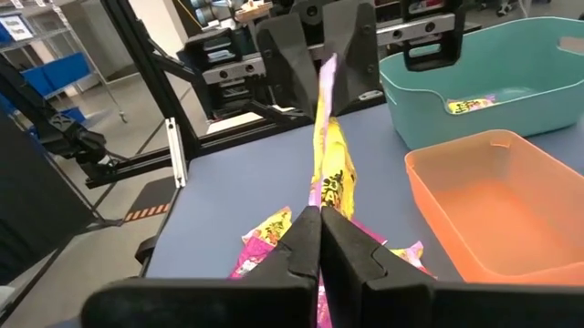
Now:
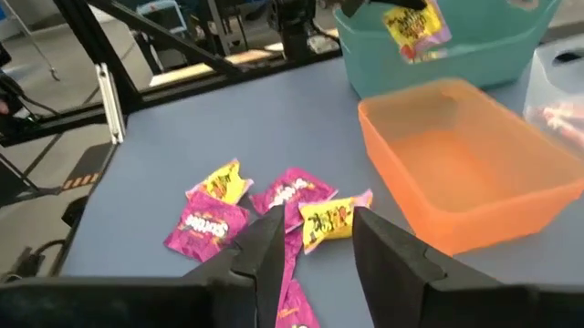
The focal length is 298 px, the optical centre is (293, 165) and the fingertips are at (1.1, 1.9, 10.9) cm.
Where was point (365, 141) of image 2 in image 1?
[413, 193]
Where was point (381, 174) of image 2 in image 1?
[431, 226]
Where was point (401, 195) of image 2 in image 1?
[453, 250]
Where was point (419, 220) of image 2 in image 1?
[474, 278]
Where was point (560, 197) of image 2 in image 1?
out of view
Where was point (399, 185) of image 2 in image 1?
[450, 240]
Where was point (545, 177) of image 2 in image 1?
out of view
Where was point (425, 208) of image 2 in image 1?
[479, 266]
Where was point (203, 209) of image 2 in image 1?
[259, 254]
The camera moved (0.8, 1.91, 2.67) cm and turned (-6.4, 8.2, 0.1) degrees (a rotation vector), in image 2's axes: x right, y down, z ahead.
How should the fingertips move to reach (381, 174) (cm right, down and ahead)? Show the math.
Same point in image 1: (431, 226)
Lens distortion: small
Corrected for the turn = (431, 226) rotated by (6.4, -8.2, -0.1) degrees = (380, 189)
Disparity in y = 189 - 174 = 15 px
Pixels from centre = 189 - 165 = 24 px
Depth = (focal length · move down - pixels from centre · move ahead) / disparity = (298 · 1.91 - 24 · 2.67) / 15 = (569.18 - 64.08) / 15 = 505.1 / 15 = 33.7 cm
Right of the camera = (x - centre x) · depth / focal length = (381 - 293) · 33.7 / 298 = 10.0 cm
Down from the camera = (y - centre y) · depth / focal length = (174 - 165) · 33.7 / 298 = 1.0 cm
Offset = (right, down, depth) - fingertips = (10.0, 1.0, 33.7) - (1.1, 1.9, 10.9) = (8.9, -0.9, 22.8) cm
Would the fingertips close on that exact spot? no
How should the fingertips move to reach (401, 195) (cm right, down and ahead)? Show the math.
Same point in image 1: (453, 250)
Lens distortion: small
Corrected for the turn = (453, 250) rotated by (6.4, -8.2, -0.1) degrees = (399, 211)
Disparity in y = 211 - 195 = 16 px
Pixels from centre = 211 - 165 = 46 px
Depth = (focal length · move down - pixels from centre · move ahead) / disparity = (298 · 1.91 - 46 · 2.67) / 16 = (569.18 - 122.82) / 16 = 446.36 / 16 = 27.9 cm
Right of the camera = (x - centre x) · depth / focal length = (401 - 293) · 27.9 / 298 = 10.1 cm
Down from the camera = (y - centre y) · depth / focal length = (195 - 165) · 27.9 / 298 = 2.8 cm
Offset = (right, down, depth) - fingertips = (10.1, 2.8, 27.9) - (1.1, 1.9, 10.9) = (9.0, 0.9, 17.0) cm
Would the fingertips close on that exact spot? no
